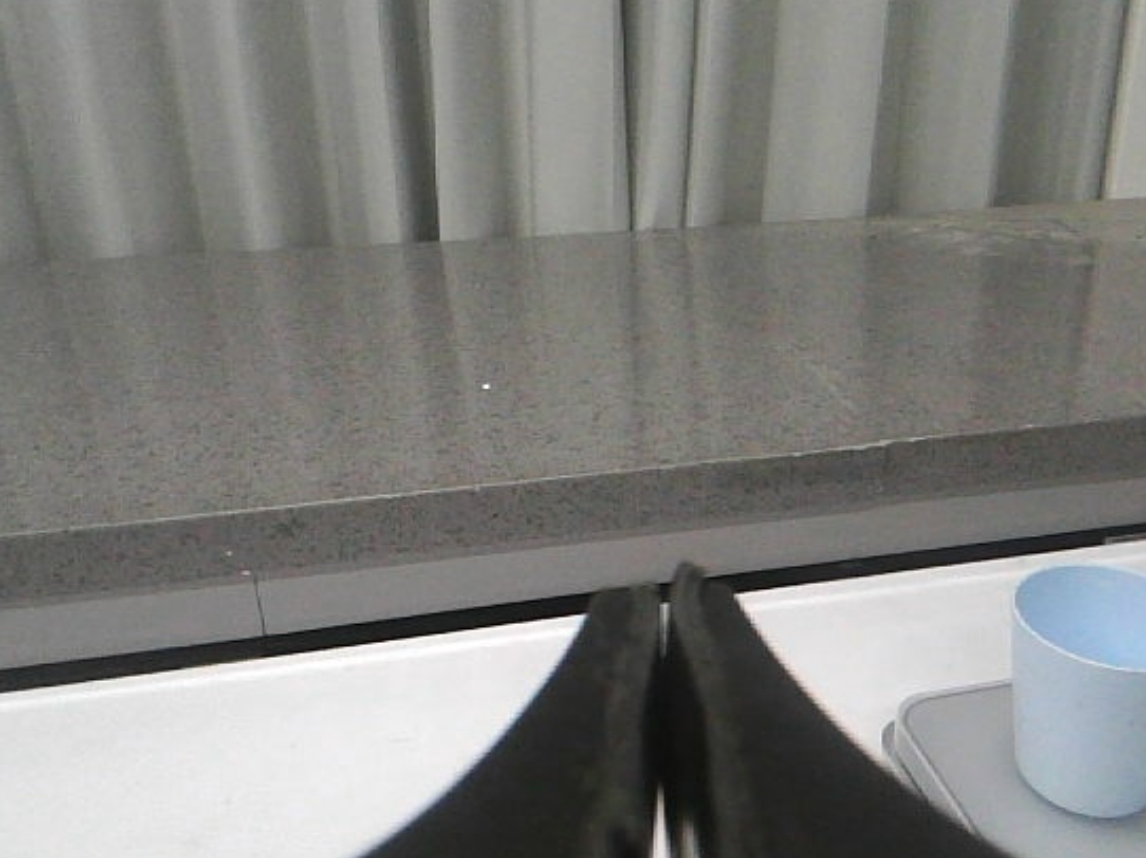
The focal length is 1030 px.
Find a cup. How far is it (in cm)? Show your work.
Location: (1113, 645)
Edges: (1113, 569), (1113, 816)
Apparent size = 816 - 569 = 247 px
True size ≈ 10.0 cm
Distance from the camera = focal length · true size / apparent size = 1030 · 10.0 / 247 = 41.7 cm
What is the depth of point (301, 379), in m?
0.753
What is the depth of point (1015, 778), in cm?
45.4
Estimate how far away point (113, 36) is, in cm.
102.2
